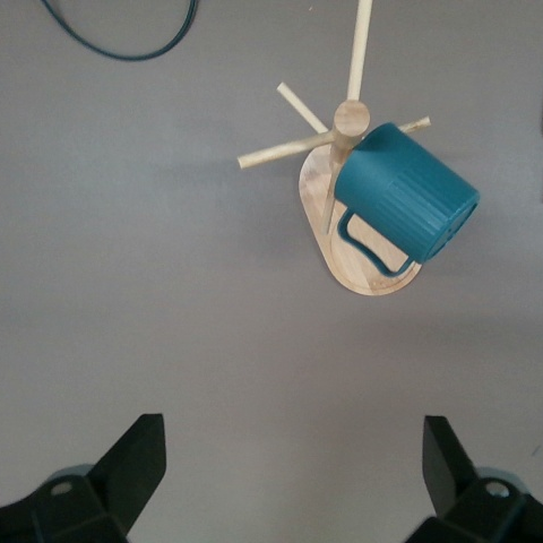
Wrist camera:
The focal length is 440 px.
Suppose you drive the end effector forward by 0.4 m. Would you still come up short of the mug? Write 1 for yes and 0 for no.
0

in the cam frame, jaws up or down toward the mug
up

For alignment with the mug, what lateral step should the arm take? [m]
0.063 right

